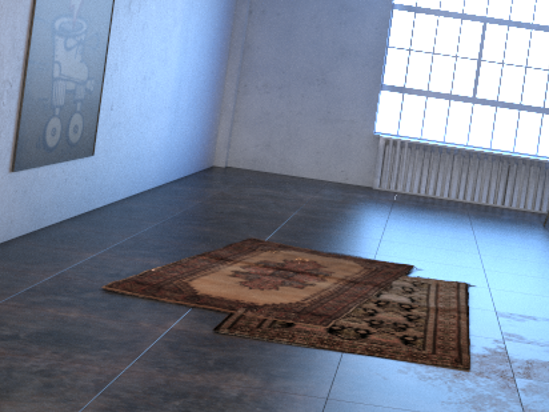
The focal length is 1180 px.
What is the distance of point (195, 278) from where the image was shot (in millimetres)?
9324

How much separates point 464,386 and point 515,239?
7807mm

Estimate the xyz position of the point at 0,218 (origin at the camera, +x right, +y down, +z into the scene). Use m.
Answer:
(-2.17, 0.09, 9.89)

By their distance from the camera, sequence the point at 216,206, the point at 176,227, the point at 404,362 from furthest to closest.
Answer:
the point at 216,206 > the point at 176,227 > the point at 404,362

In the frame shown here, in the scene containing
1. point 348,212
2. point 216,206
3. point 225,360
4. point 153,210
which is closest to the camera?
point 225,360

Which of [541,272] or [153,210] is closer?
[541,272]

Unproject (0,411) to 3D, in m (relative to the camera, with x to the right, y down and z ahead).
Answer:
(-1.23, 0.93, 5.70)

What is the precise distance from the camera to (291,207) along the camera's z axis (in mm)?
14951

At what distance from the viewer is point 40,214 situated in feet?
35.7

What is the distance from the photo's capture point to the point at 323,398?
6.49 m

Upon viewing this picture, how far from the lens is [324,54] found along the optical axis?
19.0 meters

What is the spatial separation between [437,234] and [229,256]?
4.37m

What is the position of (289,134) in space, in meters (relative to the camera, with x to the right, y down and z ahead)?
(0.25, -1.16, 19.18)

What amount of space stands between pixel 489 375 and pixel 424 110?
39.0 feet

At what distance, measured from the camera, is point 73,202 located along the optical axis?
11.8m

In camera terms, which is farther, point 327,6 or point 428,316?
point 327,6

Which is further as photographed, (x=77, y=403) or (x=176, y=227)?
(x=176, y=227)

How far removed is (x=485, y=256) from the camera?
12752 millimetres

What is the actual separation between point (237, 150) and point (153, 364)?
12.6m

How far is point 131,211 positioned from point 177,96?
3.29 meters

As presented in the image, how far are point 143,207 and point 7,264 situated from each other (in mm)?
4126

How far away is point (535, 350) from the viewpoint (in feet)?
27.3

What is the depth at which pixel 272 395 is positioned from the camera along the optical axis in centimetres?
644
